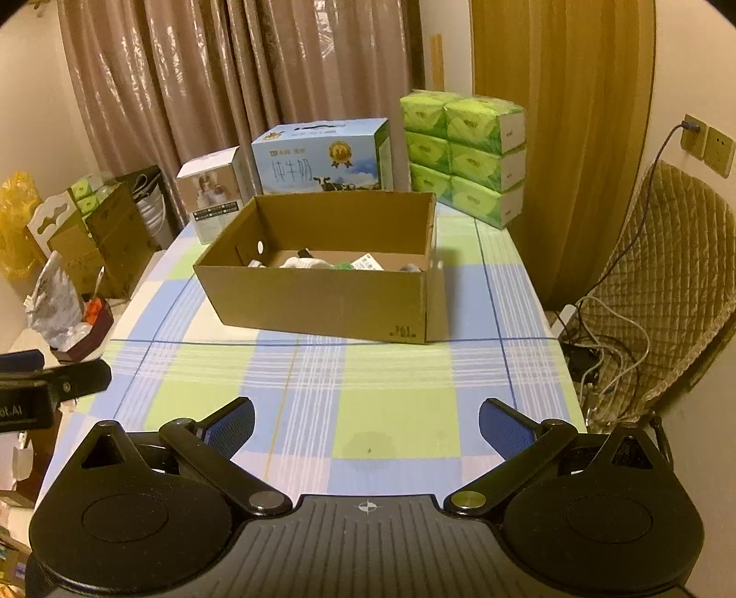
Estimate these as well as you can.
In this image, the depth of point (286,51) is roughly 112 centimeters.
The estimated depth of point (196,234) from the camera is 79 centimeters.
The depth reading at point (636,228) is 66 centimeters.
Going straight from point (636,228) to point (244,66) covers 158 centimeters.
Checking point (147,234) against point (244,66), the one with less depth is point (244,66).
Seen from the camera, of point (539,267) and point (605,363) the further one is point (539,267).
